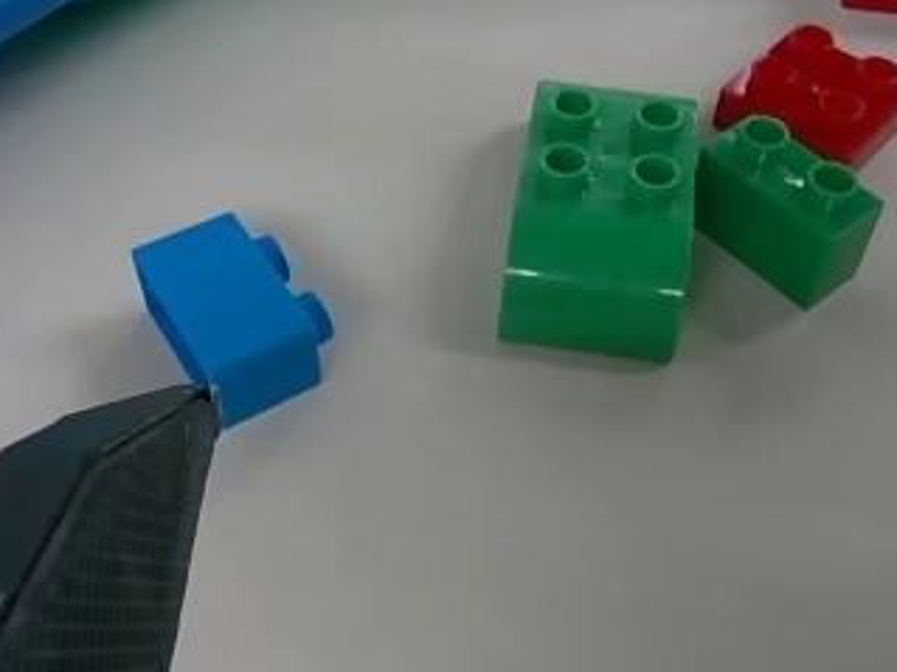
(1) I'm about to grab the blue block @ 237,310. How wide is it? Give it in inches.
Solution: 0.9 in
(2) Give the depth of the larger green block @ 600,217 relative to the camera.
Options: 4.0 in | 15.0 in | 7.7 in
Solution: 7.7 in
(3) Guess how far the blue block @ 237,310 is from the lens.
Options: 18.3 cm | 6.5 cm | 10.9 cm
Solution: 18.3 cm
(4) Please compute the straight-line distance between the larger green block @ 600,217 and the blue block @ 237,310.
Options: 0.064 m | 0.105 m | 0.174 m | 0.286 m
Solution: 0.064 m
